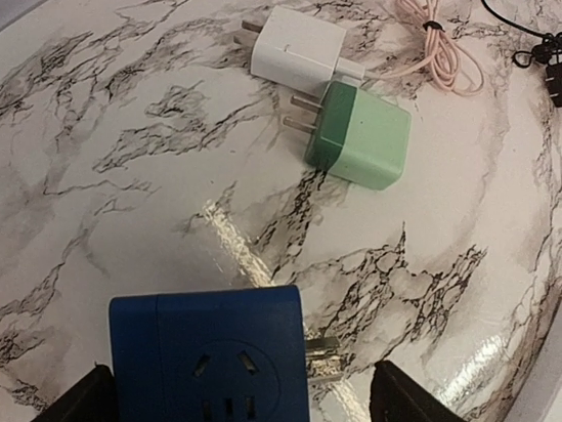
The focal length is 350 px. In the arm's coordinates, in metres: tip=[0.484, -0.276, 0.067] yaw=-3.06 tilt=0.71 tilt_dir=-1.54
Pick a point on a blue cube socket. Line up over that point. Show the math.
Blue cube socket: pixel (210, 370)
Spot straight below the gripper: (244, 385)
Error right in the picture ≈ -0.011 m
Error up in the picture ≈ 0.006 m
Picture right, in the arm's axes = (cos(yaw), sin(yaw)) = (cos(-3.06), sin(-3.06)) = (-0.997, -0.082)
Picture up, in the arm's axes = (-sin(yaw), cos(yaw)) = (0.082, -0.997)
Move = error right × picture right + error up × picture up = -0.011 × (-0.997, -0.082) + 0.006 × (0.082, -0.997) = (0.011, -0.005) m
Goal = tip + move = (0.484, -0.276) + (0.011, -0.005) = (0.495, -0.281) m
Distance to move = √(0.011² + (-0.005)²) = 0.012 m
Lined up to begin with (within 0.02 m)? 0.012 < 0.02, so yes
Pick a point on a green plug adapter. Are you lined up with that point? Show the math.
Green plug adapter: pixel (360, 131)
Spot straight below the gripper: (244, 385)
Error right in the picture ≈ 0.056 m
Error up in the picture ≈ 0.098 m
Picture right, in the arm's axes = (cos(yaw), sin(yaw)) = (cos(-3.06), sin(-3.06)) = (-0.997, -0.082)
Picture up, in the arm's axes = (-sin(yaw), cos(yaw)) = (0.082, -0.997)
Move = error right × picture right + error up × picture up = 0.056 × (-0.997, -0.082) + 0.098 × (0.082, -0.997) = (-0.048, -0.102) m
Goal = tip + move = (0.484, -0.276) + (-0.048, -0.102) = (0.436, -0.378) m
Distance to move = √((-0.048)² + (-0.102)²) = 0.113 m
Lined up (within 0.02 m)? 0.113 ≥ 0.02, so no
